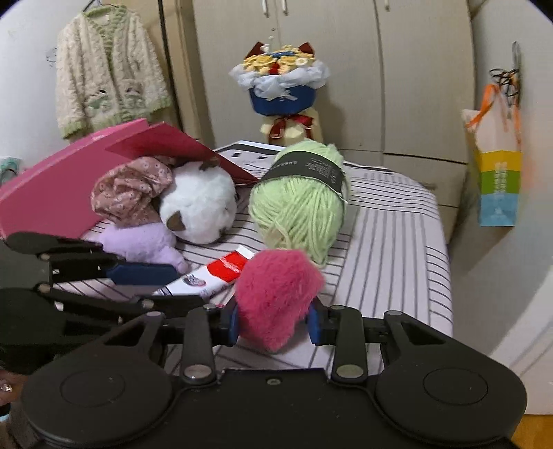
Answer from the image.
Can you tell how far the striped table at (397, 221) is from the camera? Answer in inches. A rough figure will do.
10 inches
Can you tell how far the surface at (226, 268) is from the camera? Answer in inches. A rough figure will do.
8 inches
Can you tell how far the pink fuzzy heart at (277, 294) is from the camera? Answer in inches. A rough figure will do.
5 inches
